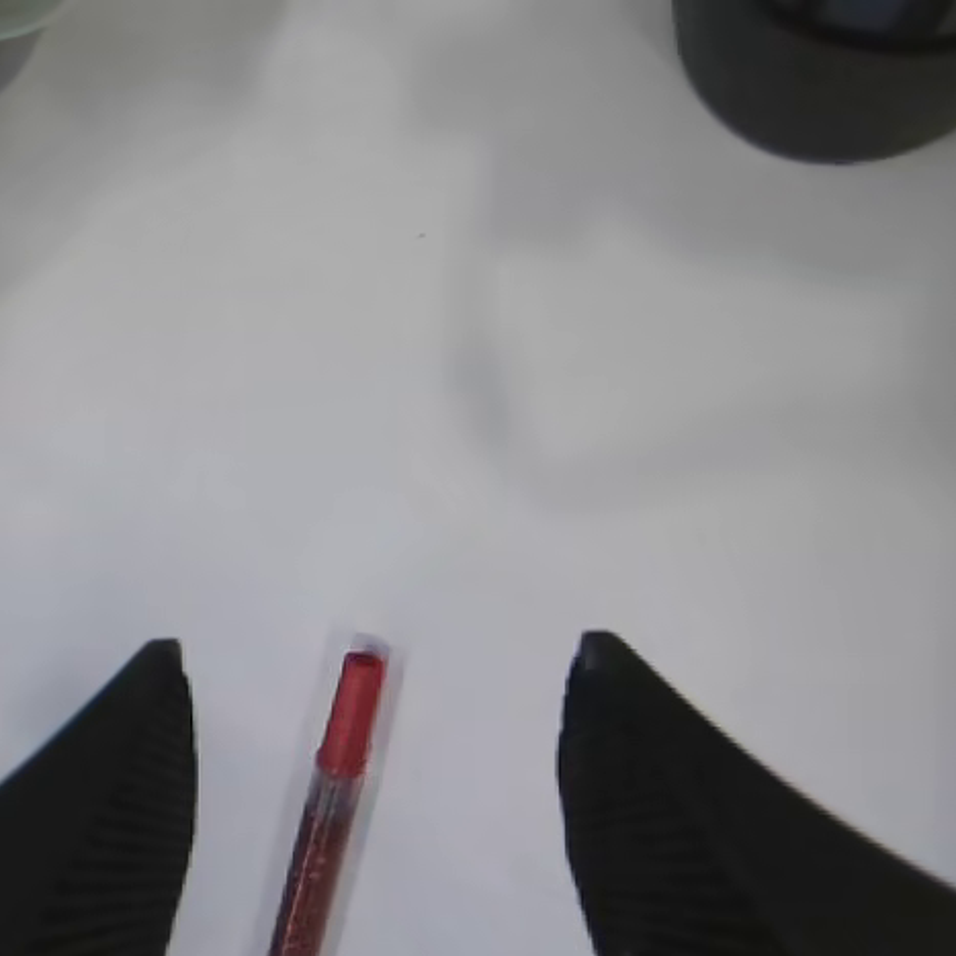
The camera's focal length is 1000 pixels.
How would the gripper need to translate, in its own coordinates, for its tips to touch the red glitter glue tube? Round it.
1 cm to the left, 12 cm down, 12 cm forward
